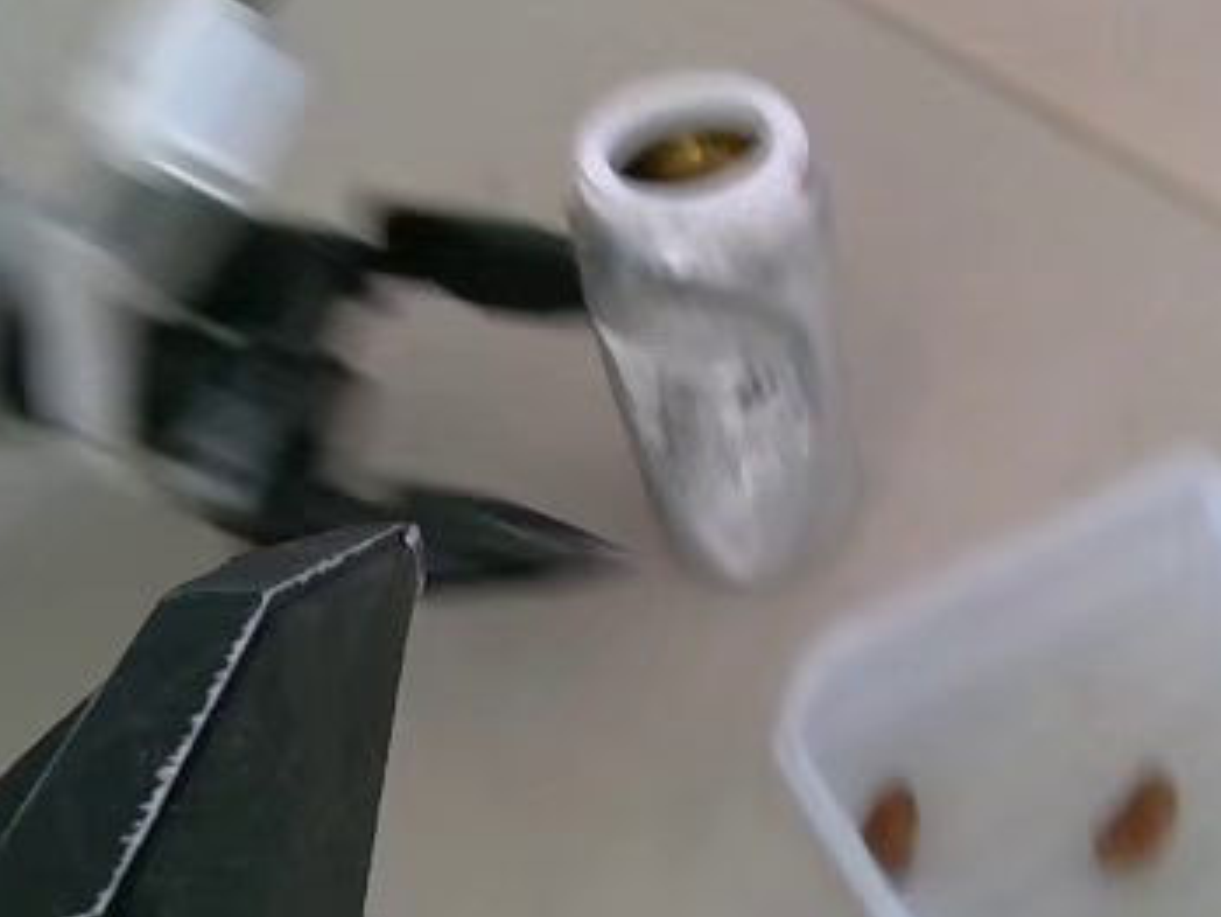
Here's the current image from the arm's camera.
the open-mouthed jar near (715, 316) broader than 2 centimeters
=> yes
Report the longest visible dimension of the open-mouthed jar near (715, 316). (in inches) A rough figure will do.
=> 5 inches
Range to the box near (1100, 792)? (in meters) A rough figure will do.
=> 0.28 meters
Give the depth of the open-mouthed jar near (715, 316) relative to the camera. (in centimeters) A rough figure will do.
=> 27 centimeters
